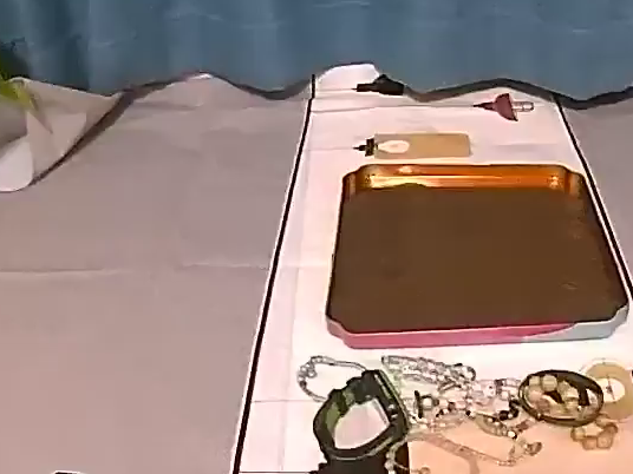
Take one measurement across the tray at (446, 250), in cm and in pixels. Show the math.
Actual span ≈ 26.1 cm
Opposite edges: (334, 254), (613, 254)
Span in the image = 613 - 334 = 279 px
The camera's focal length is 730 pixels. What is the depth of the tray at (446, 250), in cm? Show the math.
Distance from the camera = focal length * actual span / span in the image = 730 * 26.1 / 279 = 68.3 cm
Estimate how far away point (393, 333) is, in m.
0.578
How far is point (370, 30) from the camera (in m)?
0.912
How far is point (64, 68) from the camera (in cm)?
87.5
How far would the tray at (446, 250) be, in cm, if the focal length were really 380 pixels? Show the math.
Distance from the camera = focal length * actual span / span in the image = 380 * 26.1 / 279 = 35.5 cm
